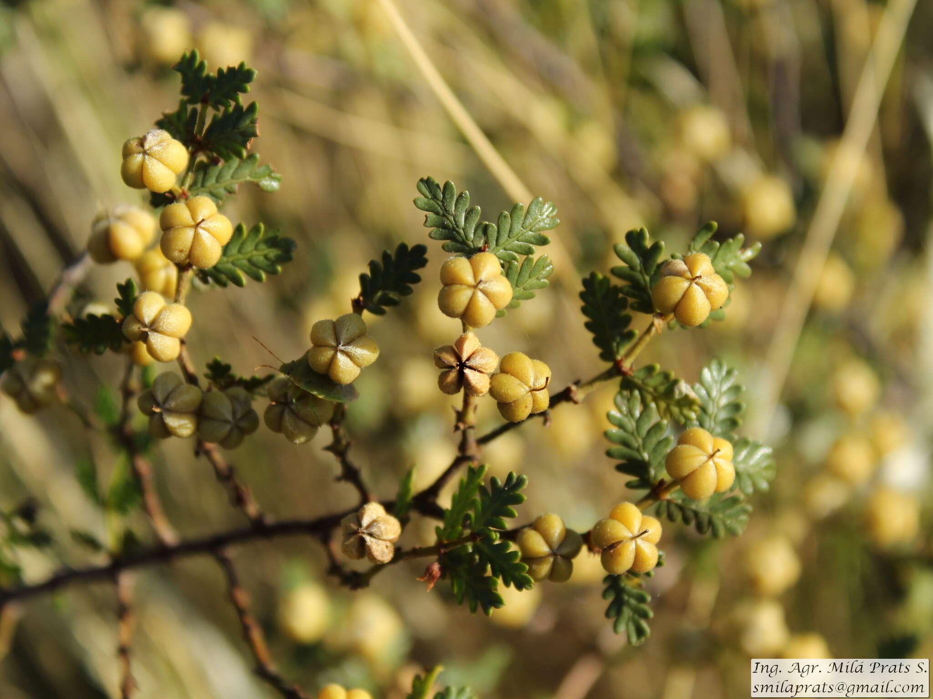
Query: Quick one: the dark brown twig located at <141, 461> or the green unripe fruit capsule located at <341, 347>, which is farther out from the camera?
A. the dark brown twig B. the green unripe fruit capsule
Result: A. the dark brown twig
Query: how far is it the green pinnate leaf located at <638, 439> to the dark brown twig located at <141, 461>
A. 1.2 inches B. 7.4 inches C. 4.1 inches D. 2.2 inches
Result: D. 2.2 inches
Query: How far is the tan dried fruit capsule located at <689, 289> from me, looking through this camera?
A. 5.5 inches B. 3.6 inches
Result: B. 3.6 inches
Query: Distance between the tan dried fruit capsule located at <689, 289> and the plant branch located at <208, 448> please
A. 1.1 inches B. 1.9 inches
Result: B. 1.9 inches
